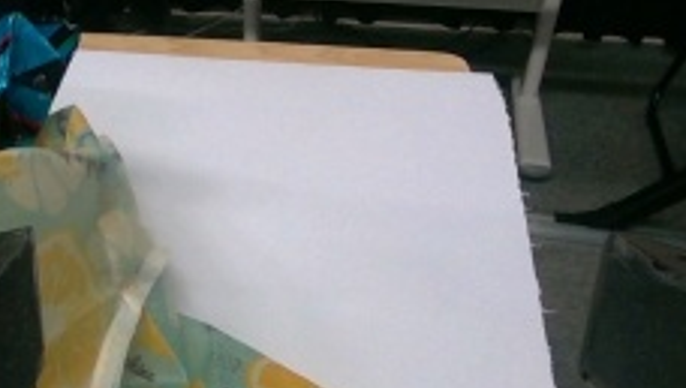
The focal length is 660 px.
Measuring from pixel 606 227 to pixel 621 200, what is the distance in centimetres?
6.0

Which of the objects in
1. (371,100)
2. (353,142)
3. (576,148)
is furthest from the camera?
(576,148)

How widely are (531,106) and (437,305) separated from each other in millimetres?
1575

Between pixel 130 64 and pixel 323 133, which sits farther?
pixel 130 64

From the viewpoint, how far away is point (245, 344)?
8.77 inches

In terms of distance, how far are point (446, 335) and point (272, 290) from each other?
0.236 ft

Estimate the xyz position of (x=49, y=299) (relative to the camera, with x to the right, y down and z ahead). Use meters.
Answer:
(-0.079, 0.028, 0.165)

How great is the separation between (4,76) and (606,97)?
6.230 feet

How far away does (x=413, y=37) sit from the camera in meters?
2.167

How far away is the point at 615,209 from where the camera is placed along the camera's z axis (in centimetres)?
138.4

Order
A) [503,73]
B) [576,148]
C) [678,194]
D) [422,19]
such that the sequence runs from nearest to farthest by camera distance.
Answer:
1. [678,194]
2. [576,148]
3. [503,73]
4. [422,19]

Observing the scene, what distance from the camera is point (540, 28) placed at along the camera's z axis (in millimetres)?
1731

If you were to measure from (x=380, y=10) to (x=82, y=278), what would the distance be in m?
2.148

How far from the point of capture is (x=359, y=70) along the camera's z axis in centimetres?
45.9

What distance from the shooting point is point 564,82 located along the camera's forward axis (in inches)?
78.97

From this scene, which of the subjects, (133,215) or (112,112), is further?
(112,112)

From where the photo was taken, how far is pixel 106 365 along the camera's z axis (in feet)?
0.594

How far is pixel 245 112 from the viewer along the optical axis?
401mm

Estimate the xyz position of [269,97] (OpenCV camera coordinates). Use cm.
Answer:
(-4.8, -6.1, 42.0)

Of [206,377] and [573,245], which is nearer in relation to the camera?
[206,377]

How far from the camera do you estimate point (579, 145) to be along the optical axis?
170.6 cm

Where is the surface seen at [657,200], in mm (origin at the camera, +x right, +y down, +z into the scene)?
(590, 15, 1345)

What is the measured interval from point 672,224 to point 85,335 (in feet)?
4.710
